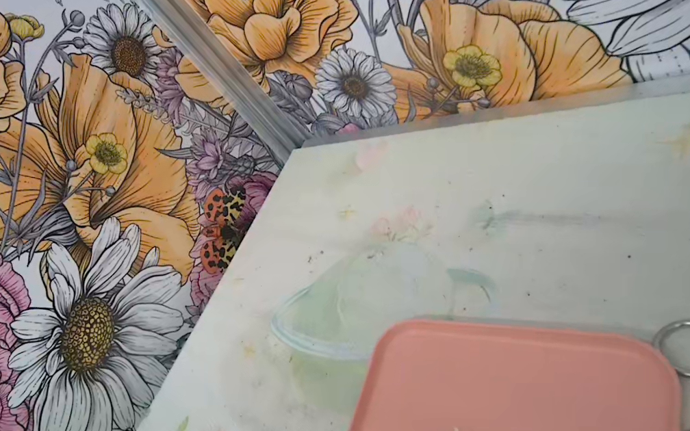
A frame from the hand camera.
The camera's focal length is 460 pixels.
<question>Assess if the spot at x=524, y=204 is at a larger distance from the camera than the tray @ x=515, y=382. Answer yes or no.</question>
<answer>yes</answer>
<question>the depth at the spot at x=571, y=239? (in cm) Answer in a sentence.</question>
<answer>The camera is separated from the spot at x=571, y=239 by 45.1 centimeters.</answer>
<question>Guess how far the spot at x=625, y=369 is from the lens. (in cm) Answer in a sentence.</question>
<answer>The range from the camera to the spot at x=625, y=369 is 36.6 centimeters.</answer>
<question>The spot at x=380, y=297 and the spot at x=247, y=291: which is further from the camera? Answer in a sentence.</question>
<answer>Comparing the spot at x=247, y=291 and the spot at x=380, y=297, the more distant object is the spot at x=247, y=291.</answer>
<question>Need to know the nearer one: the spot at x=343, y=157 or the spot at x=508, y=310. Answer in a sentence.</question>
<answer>Comparing how far the spot at x=343, y=157 and the spot at x=508, y=310 are from the camera, the nearer is the spot at x=508, y=310.</answer>
